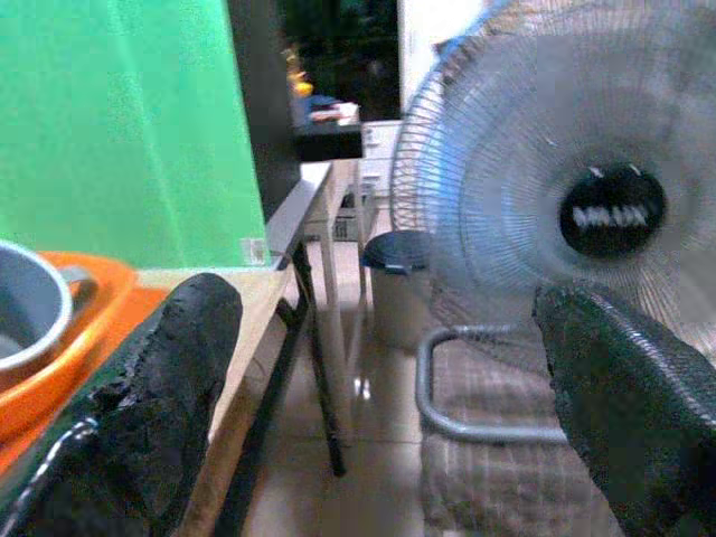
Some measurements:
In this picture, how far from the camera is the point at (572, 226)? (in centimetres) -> 41.3 cm or so.
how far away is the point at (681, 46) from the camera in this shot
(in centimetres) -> Maybe 36.3 cm.
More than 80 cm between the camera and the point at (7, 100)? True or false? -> False
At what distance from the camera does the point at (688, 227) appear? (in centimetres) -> Around 39.7 cm.
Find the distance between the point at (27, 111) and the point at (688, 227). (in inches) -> Estimated: 22.7 in.
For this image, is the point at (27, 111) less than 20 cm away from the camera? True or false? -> False
